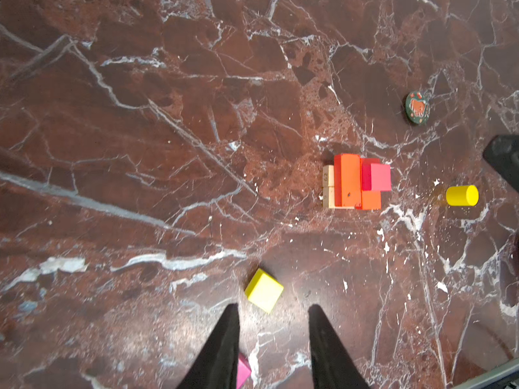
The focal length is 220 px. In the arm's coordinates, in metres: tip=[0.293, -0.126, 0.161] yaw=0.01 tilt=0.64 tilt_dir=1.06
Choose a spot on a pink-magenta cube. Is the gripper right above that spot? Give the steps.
Pink-magenta cube: at (376, 172)
Where the gripper would land: (225, 256)
Offset right in the image ≈ 0.168 m
Offset up in the image ≈ 0.087 m
Image right, in the arm's axes = (cos(yaw), sin(yaw)) = (cos(0.01), sin(0.01)) = (1.000, 0.010)
Image up, in the arm's axes = (-sin(yaw), cos(yaw)) = (-0.010, 1.000)
Move = offset right × image right + offset up × image up = 0.168 × (1.000, 0.010) + 0.087 × (-0.010, 1.000) = (0.167, 0.089) m
Target = tip + move = (0.293, -0.126) + (0.167, 0.089) = (0.460, -0.037) m
Distance to move = √(0.167² + 0.089²) = 0.189 m
Lined up (within 0.02 m)? 0.189 ≥ 0.02, so no
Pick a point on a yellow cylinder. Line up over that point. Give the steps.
Yellow cylinder: at (463, 196)
Where the gripper would land: (225, 256)
Offset right in the image ≈ 0.360 m
Offset up in the image ≈ 0.065 m
Image right, in the arm's axes = (cos(yaw), sin(yaw)) = (cos(0.01), sin(0.01)) = (1.000, 0.010)
Image up, in the arm's axes = (-sin(yaw), cos(yaw)) = (-0.010, 1.000)
Move = offset right × image right + offset up × image up = 0.360 × (1.000, 0.010) + 0.065 × (-0.010, 1.000) = (0.359, 0.069) m
Target = tip + move = (0.293, -0.126) + (0.359, 0.069) = (0.652, -0.057) m
Distance to move = √(0.359² + 0.069²) = 0.366 m
Lined up to begin with (within 0.02 m)? 0.366 ≥ 0.02, so no
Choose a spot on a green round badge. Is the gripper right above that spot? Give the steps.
Green round badge: at (417, 106)
Where the gripper would land: (225, 256)
Offset right in the image ≈ 0.288 m
Offset up in the image ≈ 0.196 m
Image right, in the arm's axes = (cos(yaw), sin(yaw)) = (cos(0.01), sin(0.01)) = (1.000, 0.010)
Image up, in the arm's axes = (-sin(yaw), cos(yaw)) = (-0.010, 1.000)
Move = offset right × image right + offset up × image up = 0.288 × (1.000, 0.010) + 0.196 × (-0.010, 1.000) = (0.286, 0.199) m
Target = tip + move = (0.293, -0.126) + (0.286, 0.199) = (0.579, 0.073) m
Distance to move = √(0.286² + 0.199²) = 0.348 m
Lined up (within 0.02 m)? 0.348 ≥ 0.02, so no
